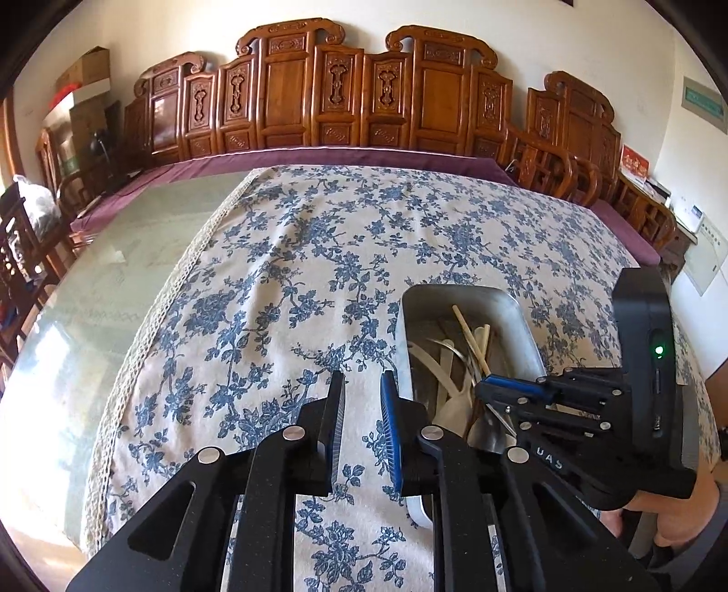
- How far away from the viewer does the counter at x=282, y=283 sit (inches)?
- 13.0 inches
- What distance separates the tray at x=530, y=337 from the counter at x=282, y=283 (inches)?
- 11.0 inches
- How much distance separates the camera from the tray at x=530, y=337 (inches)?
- 8.8 inches
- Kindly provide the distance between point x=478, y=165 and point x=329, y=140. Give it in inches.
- 26.6 inches
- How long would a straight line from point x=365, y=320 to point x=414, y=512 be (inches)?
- 7.6 inches
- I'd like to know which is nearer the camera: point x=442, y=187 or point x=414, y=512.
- point x=414, y=512
